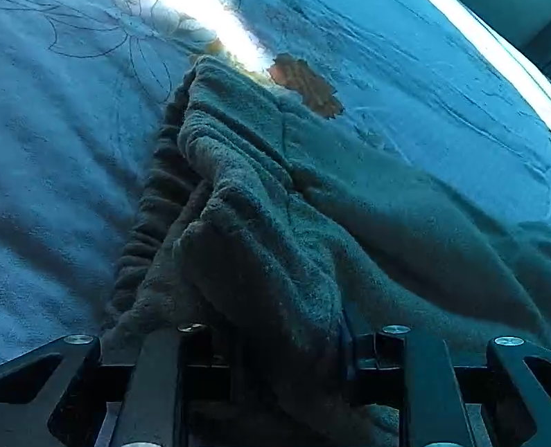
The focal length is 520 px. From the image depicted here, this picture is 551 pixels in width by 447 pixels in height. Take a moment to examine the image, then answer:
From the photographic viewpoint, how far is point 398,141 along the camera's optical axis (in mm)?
376

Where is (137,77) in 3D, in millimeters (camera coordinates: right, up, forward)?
(-67, 70, 238)

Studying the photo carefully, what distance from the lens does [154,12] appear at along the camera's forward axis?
0.937 feet

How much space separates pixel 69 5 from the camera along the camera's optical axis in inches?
9.34

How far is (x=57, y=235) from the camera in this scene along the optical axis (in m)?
0.16

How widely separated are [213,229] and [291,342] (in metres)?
0.03

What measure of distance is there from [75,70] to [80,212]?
0.260ft

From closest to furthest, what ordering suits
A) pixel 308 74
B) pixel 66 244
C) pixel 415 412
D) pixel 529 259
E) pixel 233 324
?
pixel 415 412, pixel 233 324, pixel 66 244, pixel 529 259, pixel 308 74

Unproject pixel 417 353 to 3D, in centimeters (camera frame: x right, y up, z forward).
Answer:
(2.6, -2.5, 9.3)

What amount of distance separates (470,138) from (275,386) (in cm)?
41.5

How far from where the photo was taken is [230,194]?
13.3 centimetres

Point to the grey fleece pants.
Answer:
[362, 216]

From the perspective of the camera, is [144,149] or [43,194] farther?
[144,149]

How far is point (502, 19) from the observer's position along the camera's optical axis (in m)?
1.68

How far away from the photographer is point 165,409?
0.08 m

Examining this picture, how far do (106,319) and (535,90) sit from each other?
104.9cm

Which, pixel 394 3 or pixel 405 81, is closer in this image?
pixel 405 81

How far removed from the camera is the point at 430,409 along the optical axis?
74 millimetres
